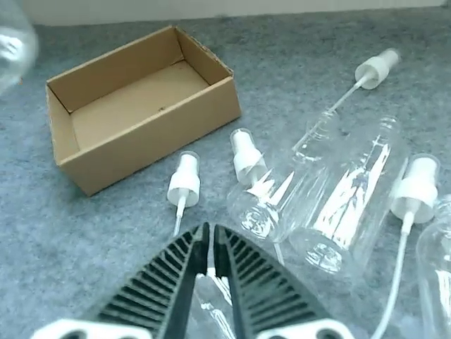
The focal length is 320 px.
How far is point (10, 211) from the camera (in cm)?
27.6
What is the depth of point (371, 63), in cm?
26.6
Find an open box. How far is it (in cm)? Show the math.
Position in the image: (149, 141)
Opposite edges: (53, 146), (219, 58)
Size in the image = sqrt((219 - 53)^2 + (146 - 58)^2) = 188 px
Real size ≈ 15.7 cm
Depth = focal length * real size / size in the image = 320 * 15.7 / 188 = 26.7 cm
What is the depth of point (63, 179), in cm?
28.9
